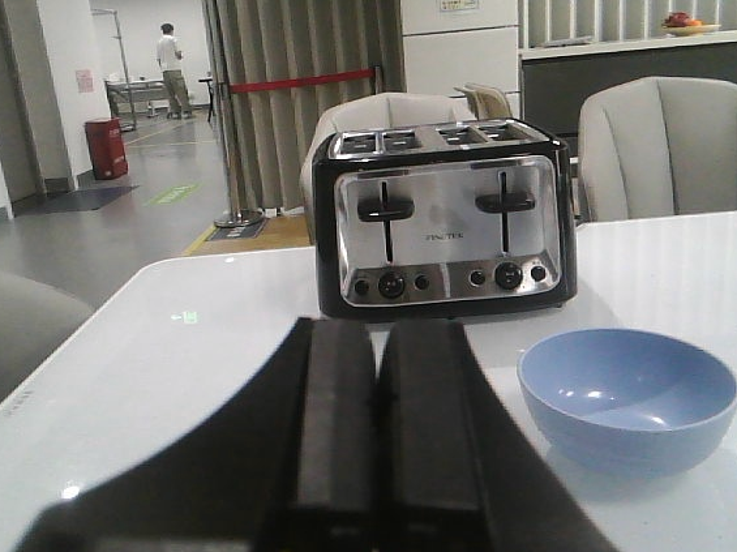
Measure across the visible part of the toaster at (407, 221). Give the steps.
Real span ≈ 25.4 cm
Edges: (316, 228), (571, 211)
Apparent span = √((571 − 316)² + (228 − 211)²) = 256 px
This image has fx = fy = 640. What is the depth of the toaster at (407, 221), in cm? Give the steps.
Depth = focal length × real span / apparent span = 640 × 25.4 / 256 = 63.5 cm
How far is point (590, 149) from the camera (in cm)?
139.2
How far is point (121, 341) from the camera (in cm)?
68.5
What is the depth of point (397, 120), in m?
1.547
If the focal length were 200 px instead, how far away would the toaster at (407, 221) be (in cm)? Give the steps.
Depth = focal length × real span / apparent span = 200 × 25.4 / 256 = 19.8 cm
